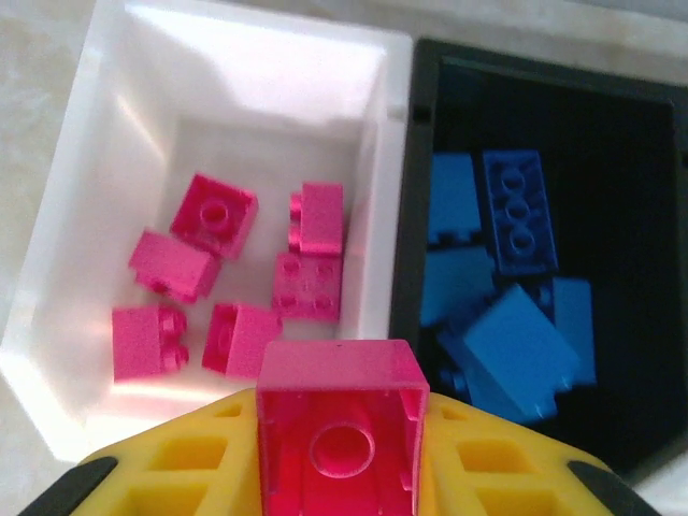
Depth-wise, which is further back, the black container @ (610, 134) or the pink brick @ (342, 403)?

The black container.

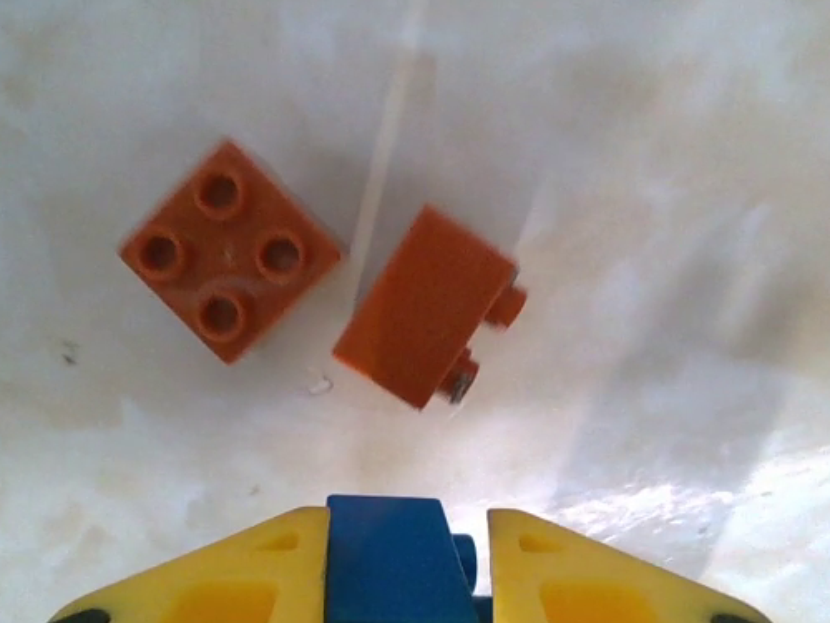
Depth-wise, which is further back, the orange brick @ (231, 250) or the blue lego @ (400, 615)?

The orange brick.

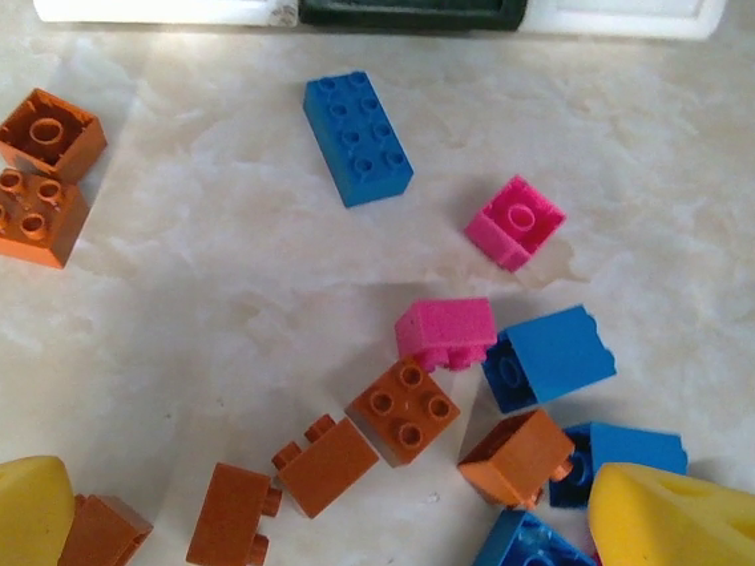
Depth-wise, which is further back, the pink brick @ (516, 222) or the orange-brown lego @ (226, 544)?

The pink brick.

